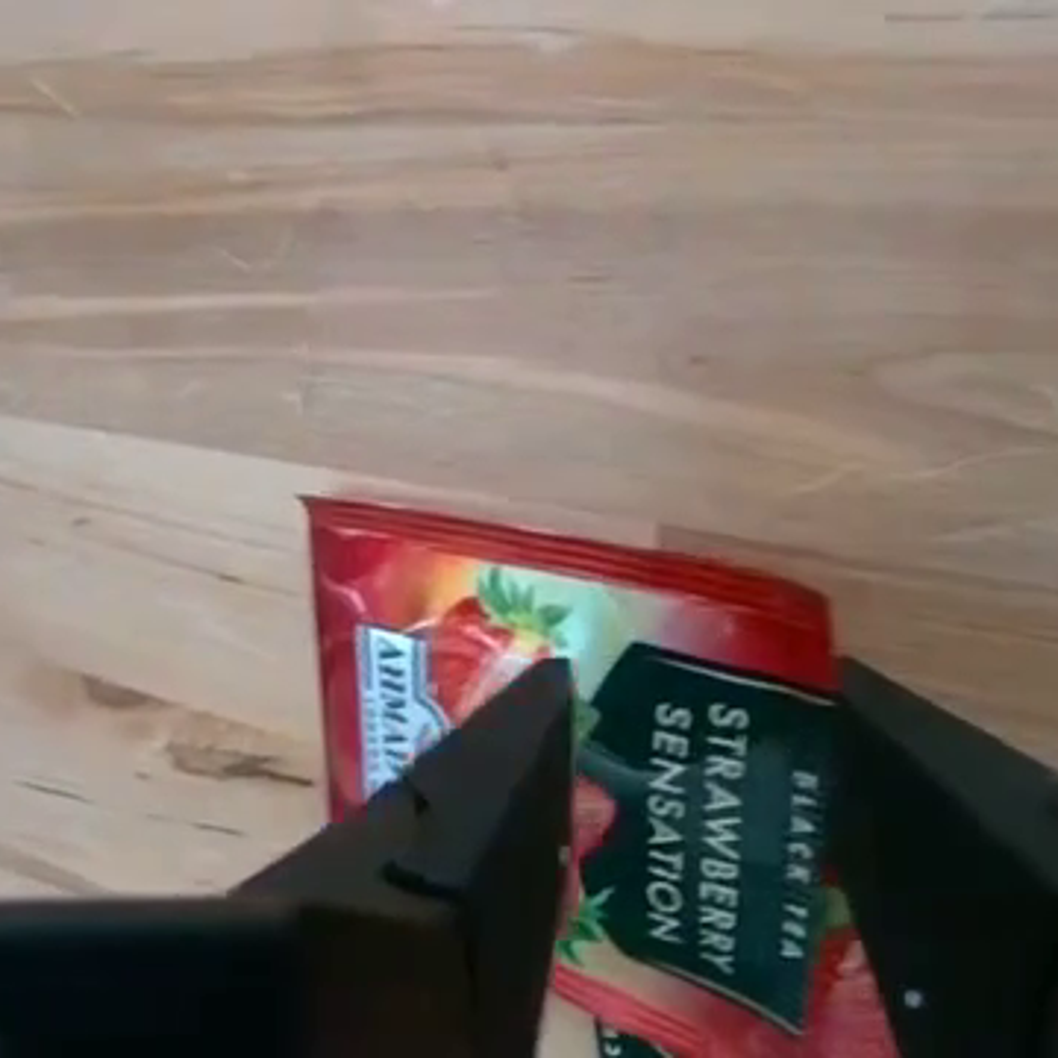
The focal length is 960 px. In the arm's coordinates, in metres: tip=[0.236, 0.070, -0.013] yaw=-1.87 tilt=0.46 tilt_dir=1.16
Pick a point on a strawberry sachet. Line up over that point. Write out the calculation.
Strawberry sachet: at (677, 771)
Where the gripper would land: (712, 690)
Offset right in the image: about -0.002 m
Offset up in the image: about -0.008 m
Image right, in the arm's axes = (cos(yaw), sin(yaw)) = (cos(-1.87), sin(-1.87)) = (-0.295, -0.956)
Image up, in the arm's axes = (-sin(yaw), cos(yaw)) = (0.956, -0.295)
Move = offset right * image right + offset up * image up = -0.002 * (-0.295, -0.956) + (-0.008) * (0.956, -0.295) = (-0.007, 0.004) m
New position = tip + move = (0.236, 0.070) + (-0.007, 0.004) = (0.229, 0.074) m
Distance to move = sqrt((-0.007)^2 + 0.004^2) = 0.008 m
Lined up already (within 0.02 m)? 0.008 < 0.02, so yes
